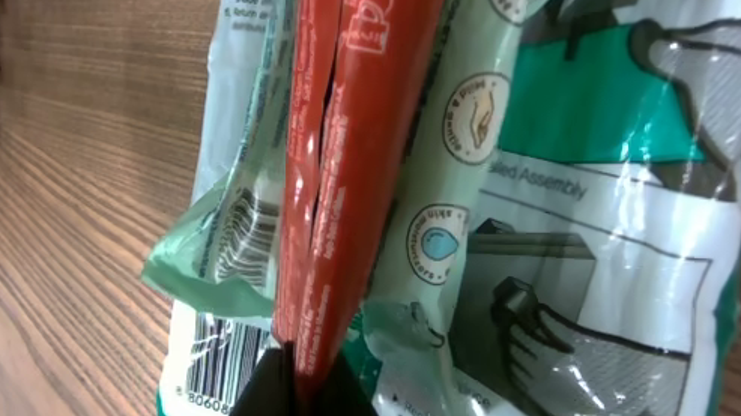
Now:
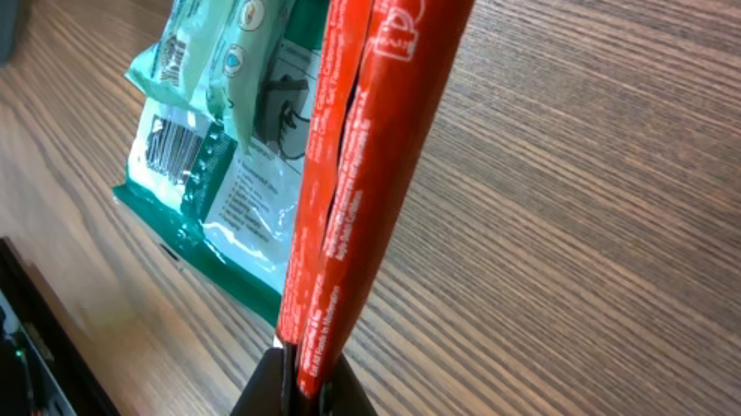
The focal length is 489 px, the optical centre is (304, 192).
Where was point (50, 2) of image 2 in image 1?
[13, 134]
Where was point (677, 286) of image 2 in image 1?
out of view
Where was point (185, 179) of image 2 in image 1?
out of view
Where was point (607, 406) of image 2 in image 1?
out of view
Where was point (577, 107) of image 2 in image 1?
out of view
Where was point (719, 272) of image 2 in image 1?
out of view
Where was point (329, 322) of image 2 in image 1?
moved
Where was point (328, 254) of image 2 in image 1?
moved
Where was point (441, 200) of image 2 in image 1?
out of view
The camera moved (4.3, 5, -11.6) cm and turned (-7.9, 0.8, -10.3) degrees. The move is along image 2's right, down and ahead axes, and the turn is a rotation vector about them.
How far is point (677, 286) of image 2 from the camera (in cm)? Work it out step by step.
In image 1: out of view, so can't triangulate
Depth by eye ≈ 14.1 cm
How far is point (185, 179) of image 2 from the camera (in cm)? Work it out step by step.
In image 1: out of view, so can't triangulate
Depth by eye ≈ 25.6 cm
